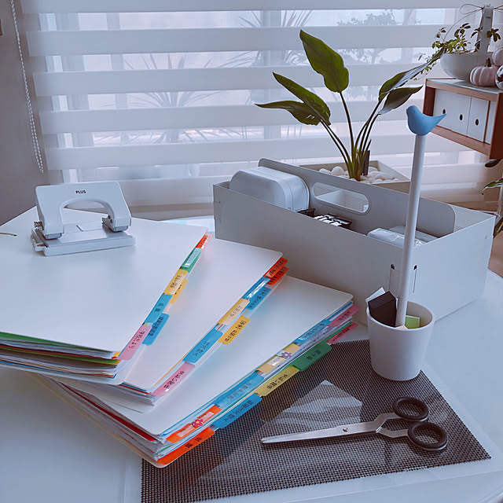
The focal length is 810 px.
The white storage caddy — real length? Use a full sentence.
Along its longest axis, the white storage caddy measures 14.9 inches.
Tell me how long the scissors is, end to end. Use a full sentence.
Based on the photo, the length of the scissors is estimated at 7.4 inches.
